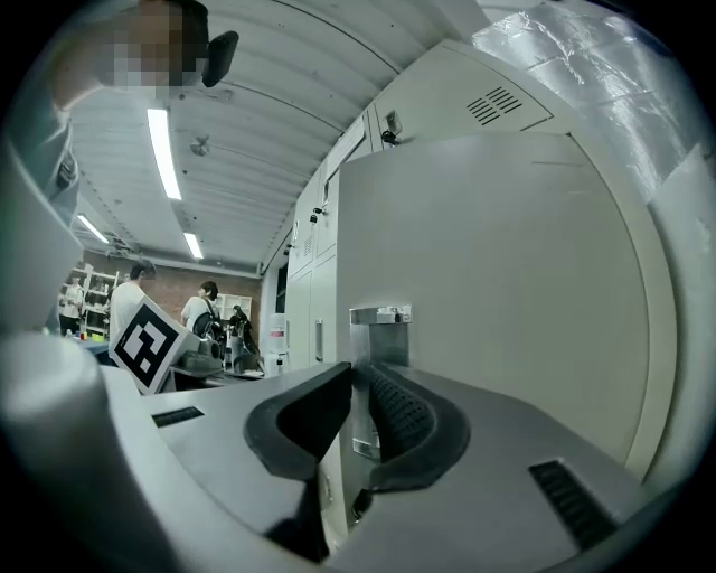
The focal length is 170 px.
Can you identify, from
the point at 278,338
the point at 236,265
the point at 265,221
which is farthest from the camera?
the point at 236,265

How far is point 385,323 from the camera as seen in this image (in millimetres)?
114

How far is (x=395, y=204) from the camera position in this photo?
12.5cm

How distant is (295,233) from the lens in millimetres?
740

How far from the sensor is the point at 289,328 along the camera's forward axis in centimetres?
63.5

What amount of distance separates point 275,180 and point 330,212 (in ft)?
6.83

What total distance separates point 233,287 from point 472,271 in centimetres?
564.3

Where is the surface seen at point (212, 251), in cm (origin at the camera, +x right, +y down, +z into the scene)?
(-371.3, -80.9, 342.7)

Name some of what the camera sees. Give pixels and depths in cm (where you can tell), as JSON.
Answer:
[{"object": "open locker door", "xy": [503, 291]}, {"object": "latch plate", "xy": [382, 317], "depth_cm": 11.5}]

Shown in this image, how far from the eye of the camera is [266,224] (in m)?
2.82

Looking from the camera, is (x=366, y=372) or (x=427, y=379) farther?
(x=366, y=372)

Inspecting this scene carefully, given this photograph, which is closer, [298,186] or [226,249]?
[298,186]

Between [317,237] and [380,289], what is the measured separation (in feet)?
1.46

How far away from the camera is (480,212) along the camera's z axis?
0.10m

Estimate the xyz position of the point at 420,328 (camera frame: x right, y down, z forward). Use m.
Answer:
(0.041, 0.031, 0.108)

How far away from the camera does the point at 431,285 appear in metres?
0.11

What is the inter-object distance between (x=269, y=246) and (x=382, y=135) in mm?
4154

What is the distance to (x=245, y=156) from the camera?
1410 mm
